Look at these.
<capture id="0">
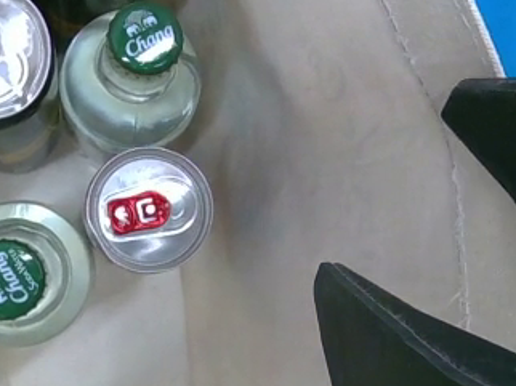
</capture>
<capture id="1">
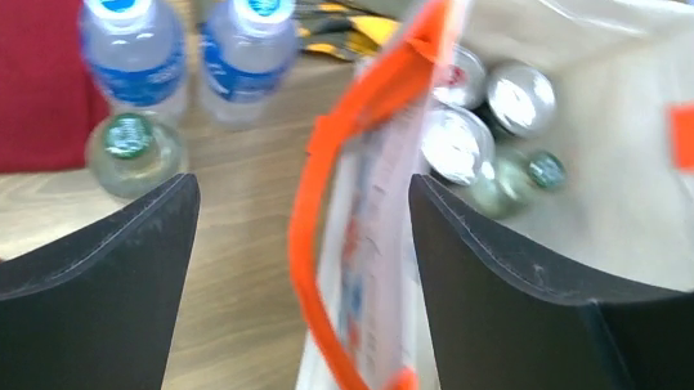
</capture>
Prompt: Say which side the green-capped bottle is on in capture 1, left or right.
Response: left

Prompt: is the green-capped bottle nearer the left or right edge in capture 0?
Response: left

